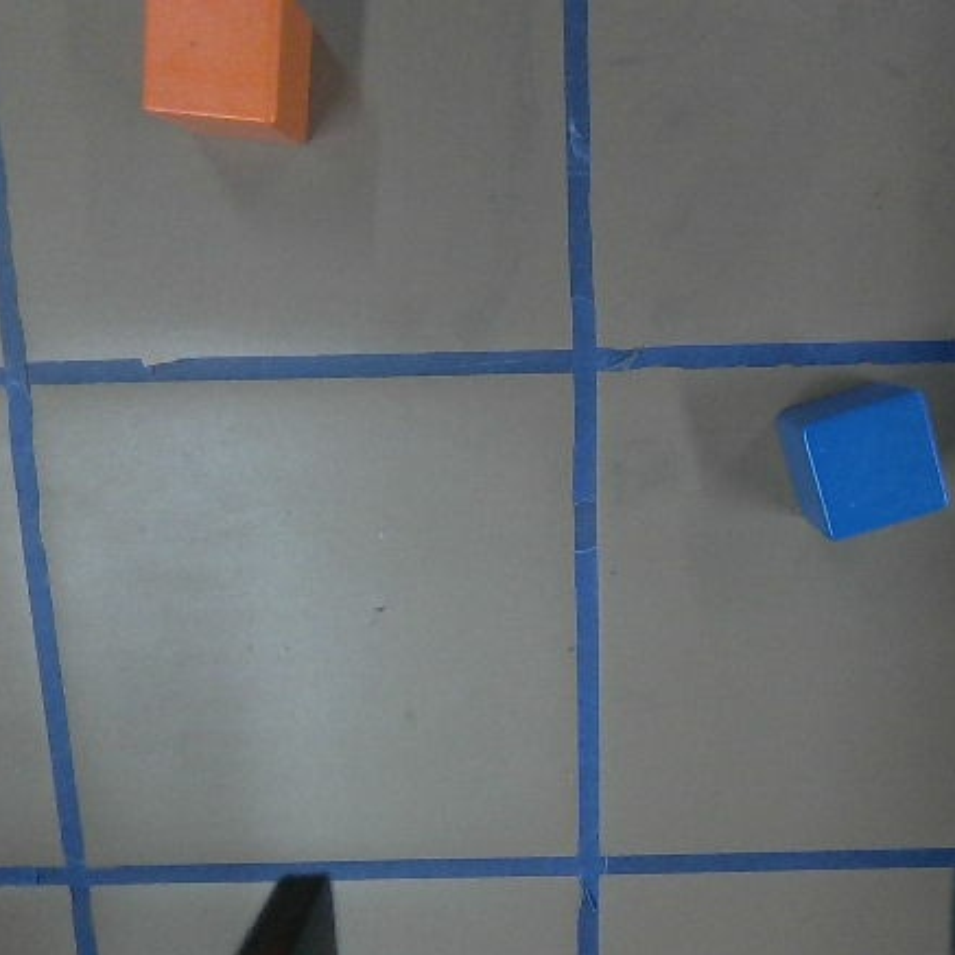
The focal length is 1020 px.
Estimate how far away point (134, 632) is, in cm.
45.9
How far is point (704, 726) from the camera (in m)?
0.471
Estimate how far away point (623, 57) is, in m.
0.411
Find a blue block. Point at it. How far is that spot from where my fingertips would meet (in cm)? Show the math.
Where the fingertips would meet: at (636, 890), depth ≈ 16.0 cm
Blue block: at (859, 446), depth ≈ 39.5 cm
Ahead = object depth − fingertip depth = 39.5 − 16.0 = 23.5 cm
Right of the fingertips ≈ 10.4 cm
Down from the fingertips ≈ -8.8 cm
Total distance = √(ahead² + right² + down²) = √(23.5² + 10.4² + (-8.8)²) = 27.2 cm
